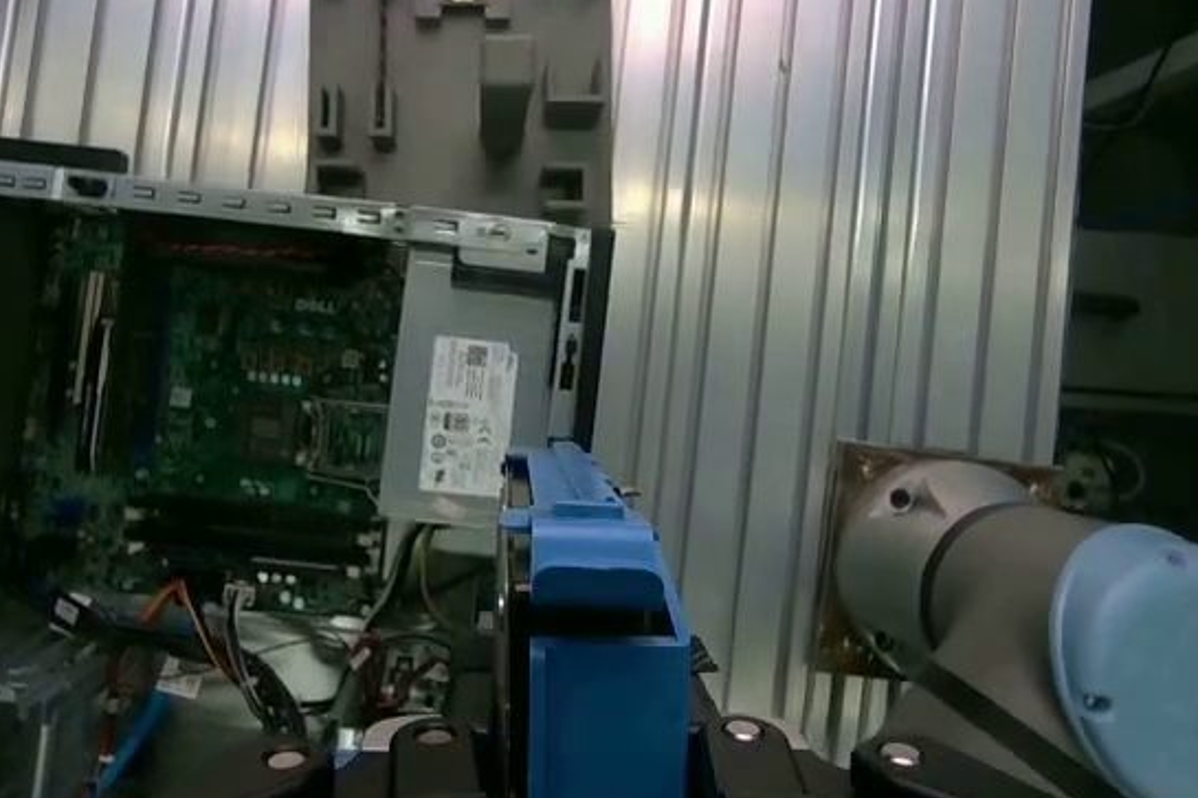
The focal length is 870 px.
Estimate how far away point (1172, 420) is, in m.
1.09
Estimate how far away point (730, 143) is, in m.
0.61
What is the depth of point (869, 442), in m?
0.60
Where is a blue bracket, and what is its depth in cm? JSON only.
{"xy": [612, 638], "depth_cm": 12.0}
